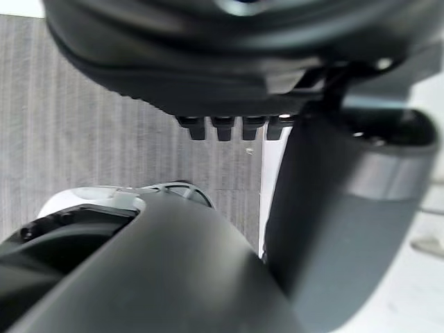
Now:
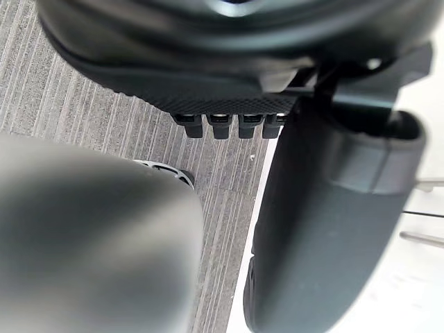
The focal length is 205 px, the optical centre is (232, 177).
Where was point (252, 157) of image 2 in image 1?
[249, 151]
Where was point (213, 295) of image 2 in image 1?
hidden
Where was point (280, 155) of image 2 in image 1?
on the gripper
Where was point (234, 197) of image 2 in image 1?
[238, 195]
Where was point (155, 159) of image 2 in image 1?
[149, 175]
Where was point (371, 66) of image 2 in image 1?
moved
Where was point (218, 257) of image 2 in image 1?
hidden
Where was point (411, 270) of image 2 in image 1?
[429, 281]
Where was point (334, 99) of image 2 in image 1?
moved
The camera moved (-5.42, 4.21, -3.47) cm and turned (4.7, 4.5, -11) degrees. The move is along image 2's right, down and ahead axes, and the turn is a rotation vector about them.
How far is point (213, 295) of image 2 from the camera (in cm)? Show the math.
Same point in image 1: hidden, so can't triangulate
Depth by eye ≈ 63.9 cm
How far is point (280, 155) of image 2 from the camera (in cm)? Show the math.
Same point in image 1: it moves with the camera, so can't triangulate
Depth by eye ≈ 5.8 cm
